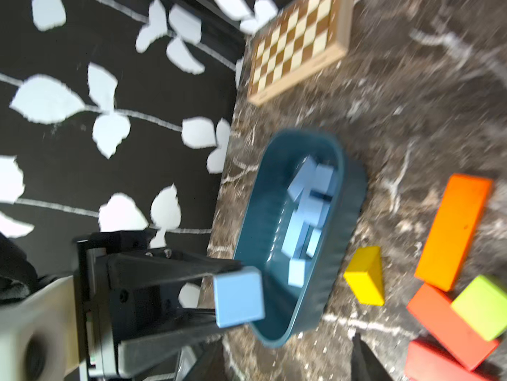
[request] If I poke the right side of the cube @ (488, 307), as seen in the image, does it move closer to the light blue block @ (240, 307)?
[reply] Yes.
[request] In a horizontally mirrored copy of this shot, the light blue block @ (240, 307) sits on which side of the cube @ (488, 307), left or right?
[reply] Right.
